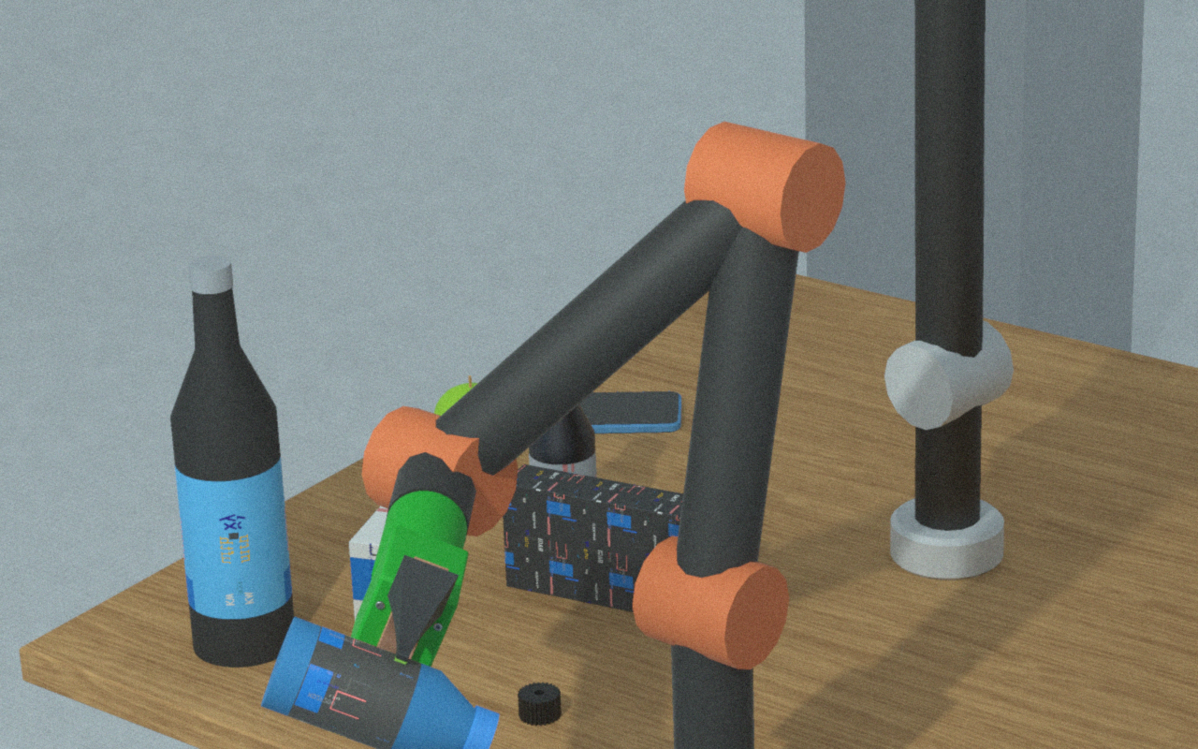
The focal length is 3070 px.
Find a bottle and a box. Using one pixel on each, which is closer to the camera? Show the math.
Bottle: at (372, 695), depth ≈ 165.3 cm
Box: at (583, 535), depth ≈ 228.0 cm
Compare the depths: 165.3 < 228.0
Closer to the camera: bottle
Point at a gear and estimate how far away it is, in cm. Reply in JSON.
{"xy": [539, 703], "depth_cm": 213.2}
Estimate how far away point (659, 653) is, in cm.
222.9
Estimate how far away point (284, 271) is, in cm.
504.1
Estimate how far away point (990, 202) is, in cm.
410.6
